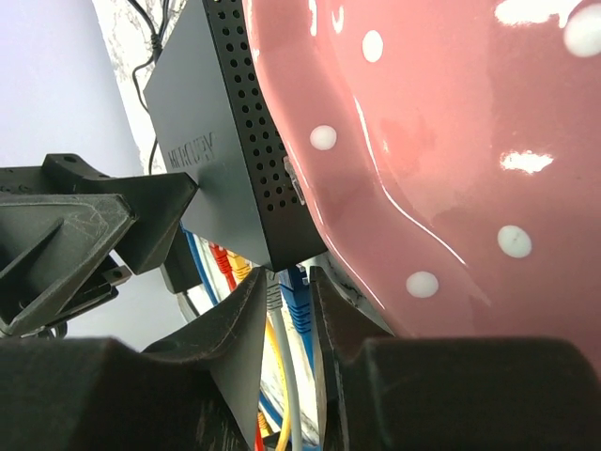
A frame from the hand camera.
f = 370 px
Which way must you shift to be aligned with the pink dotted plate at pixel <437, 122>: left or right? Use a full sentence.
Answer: From the hand's current position, the pink dotted plate at pixel <437, 122> is to the right.
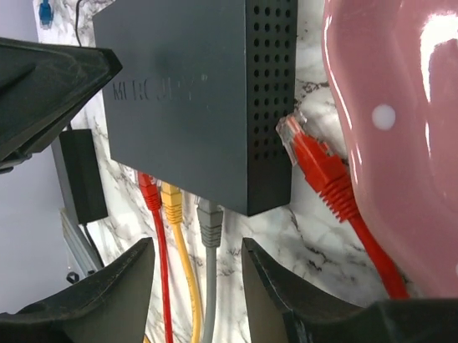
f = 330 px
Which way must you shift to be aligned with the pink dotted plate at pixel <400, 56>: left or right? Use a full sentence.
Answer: From the hand's current position, the pink dotted plate at pixel <400, 56> is to the right.
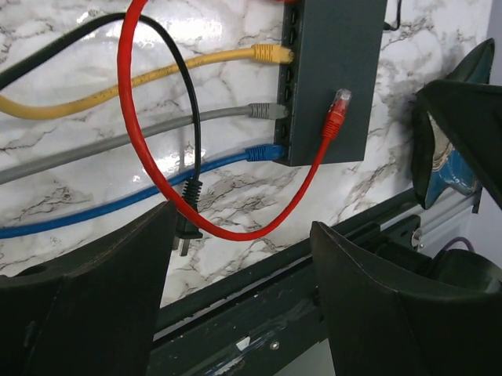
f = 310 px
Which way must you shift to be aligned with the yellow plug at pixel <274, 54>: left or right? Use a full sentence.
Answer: From the hand's current position, the yellow plug at pixel <274, 54> is to the right.
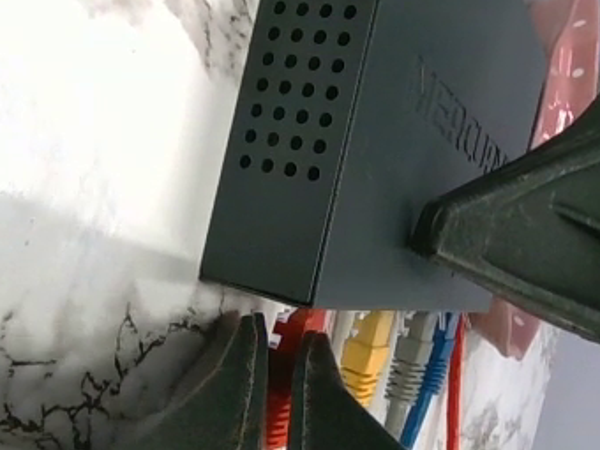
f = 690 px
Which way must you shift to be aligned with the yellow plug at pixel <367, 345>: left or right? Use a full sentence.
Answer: From the hand's current position, the yellow plug at pixel <367, 345> is to the right.
